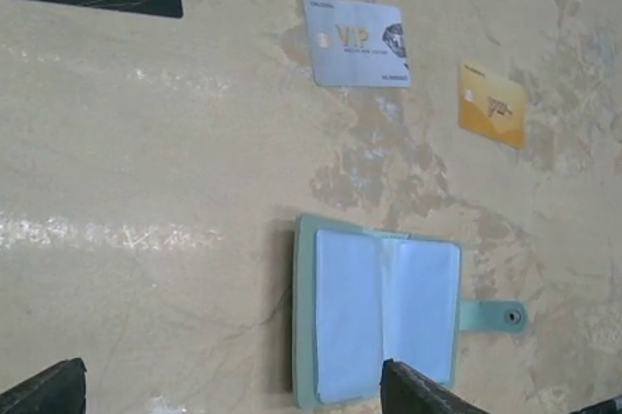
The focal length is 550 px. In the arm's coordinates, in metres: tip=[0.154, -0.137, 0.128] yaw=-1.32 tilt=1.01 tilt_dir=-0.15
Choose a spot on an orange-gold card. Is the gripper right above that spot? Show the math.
Orange-gold card: pixel (492, 100)
Where the gripper would land: (98, 346)
Error right in the picture ≈ 0.302 m
Error up in the picture ≈ 0.182 m
Picture right, in the arm's axes = (cos(yaw), sin(yaw)) = (cos(-1.32), sin(-1.32)) = (0.248, -0.969)
Picture up, in the arm's axes = (-sin(yaw), cos(yaw)) = (0.969, 0.248)
Move = error right · picture right + error up · picture up = 0.302 · (0.248, -0.969) + 0.182 · (0.969, 0.248) = (0.251, -0.248) m
Goal = tip + move = (0.154, -0.137) + (0.251, -0.248) = (0.405, -0.385) m
Length of the move = √(0.251² + (-0.248)²) = 0.353 m
Lined up (within 0.02 m)? 0.353 ≥ 0.02, so no
